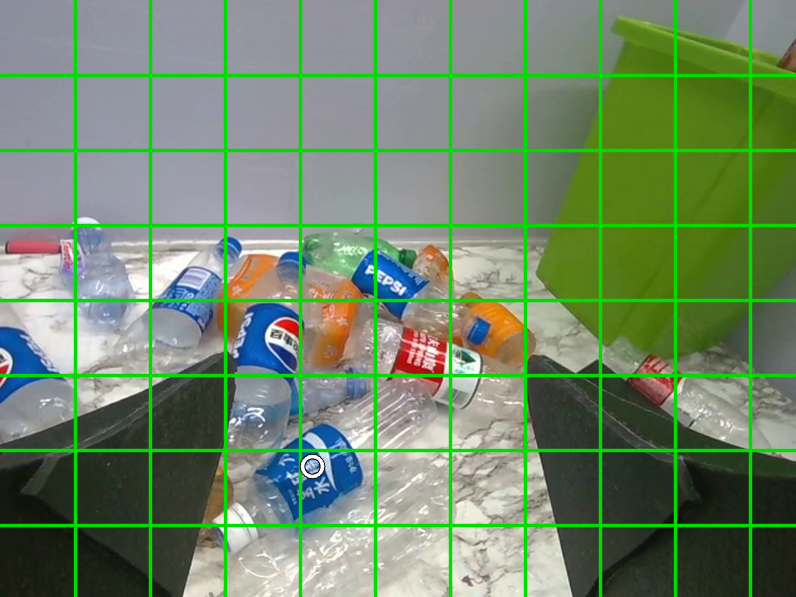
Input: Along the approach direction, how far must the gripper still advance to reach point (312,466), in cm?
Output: about 6.7 centimetres
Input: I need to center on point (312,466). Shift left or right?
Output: left
